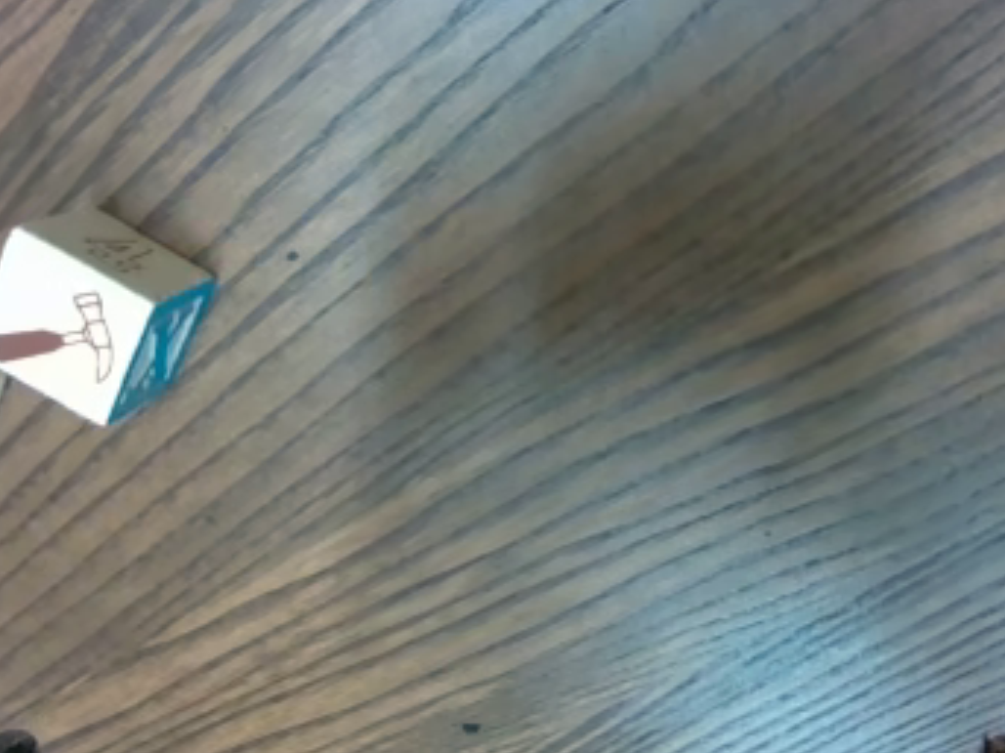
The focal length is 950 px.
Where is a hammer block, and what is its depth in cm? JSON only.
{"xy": [98, 300], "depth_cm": 17.9}
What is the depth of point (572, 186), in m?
0.19
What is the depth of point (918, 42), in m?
0.17
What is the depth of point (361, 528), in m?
0.22
